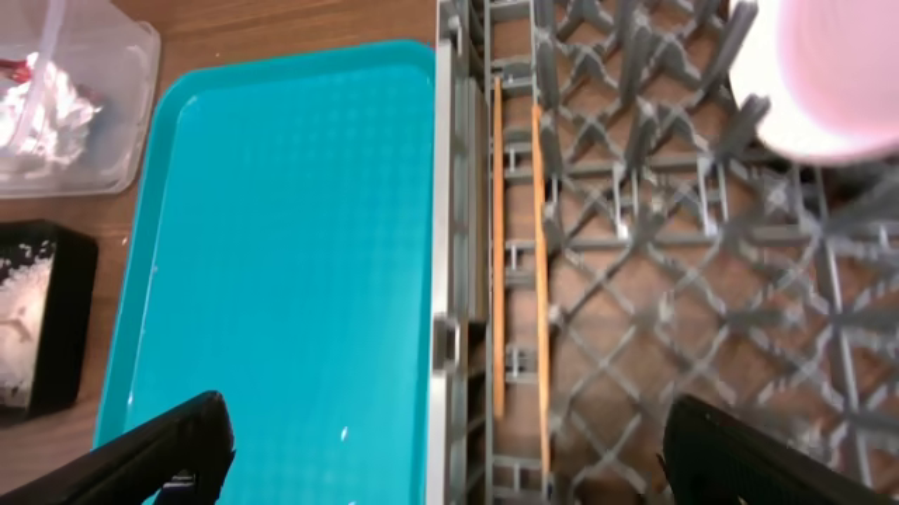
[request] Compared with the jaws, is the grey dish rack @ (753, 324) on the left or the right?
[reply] right
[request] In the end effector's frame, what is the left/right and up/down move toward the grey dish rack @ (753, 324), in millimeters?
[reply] right by 174, down by 74
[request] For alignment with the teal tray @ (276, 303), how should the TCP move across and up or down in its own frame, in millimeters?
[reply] left by 132, down by 111
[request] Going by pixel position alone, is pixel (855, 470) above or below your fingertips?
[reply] below
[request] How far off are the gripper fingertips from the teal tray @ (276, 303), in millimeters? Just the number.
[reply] 286
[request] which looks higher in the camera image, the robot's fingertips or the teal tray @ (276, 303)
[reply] the teal tray @ (276, 303)
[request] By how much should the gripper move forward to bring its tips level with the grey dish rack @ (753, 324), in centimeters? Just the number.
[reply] 14.6
